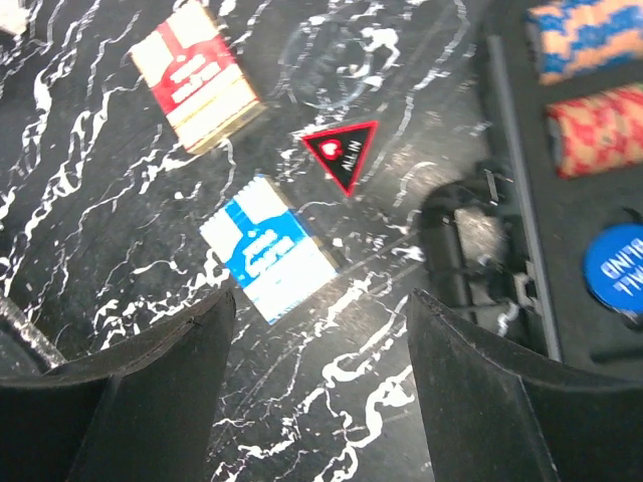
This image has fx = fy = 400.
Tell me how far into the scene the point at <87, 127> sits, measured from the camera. 33.5 cm.
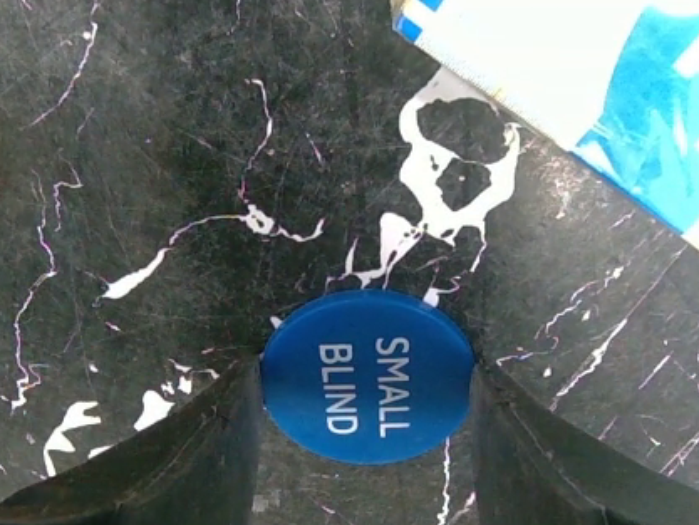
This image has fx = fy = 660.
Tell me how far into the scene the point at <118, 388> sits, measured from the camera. 15.6 cm.
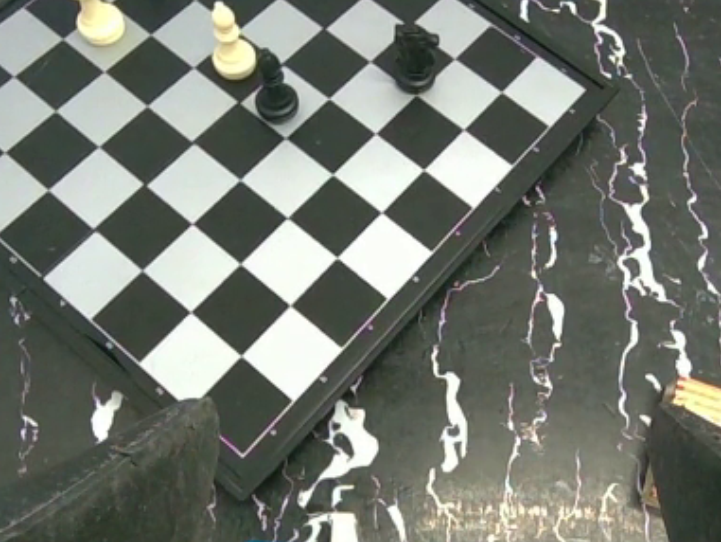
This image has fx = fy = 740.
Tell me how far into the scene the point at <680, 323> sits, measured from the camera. 39.5 cm.
